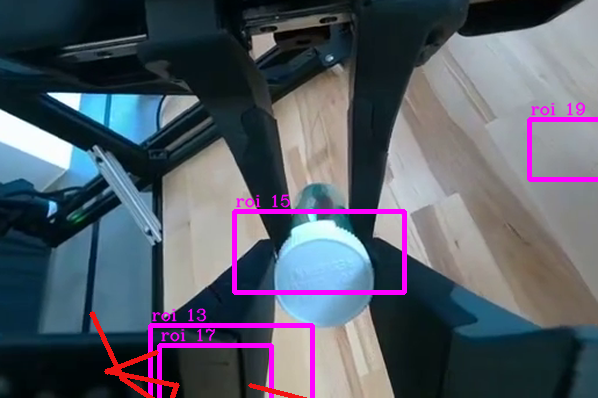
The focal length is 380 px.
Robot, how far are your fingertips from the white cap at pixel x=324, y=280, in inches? Roughly 0.6in
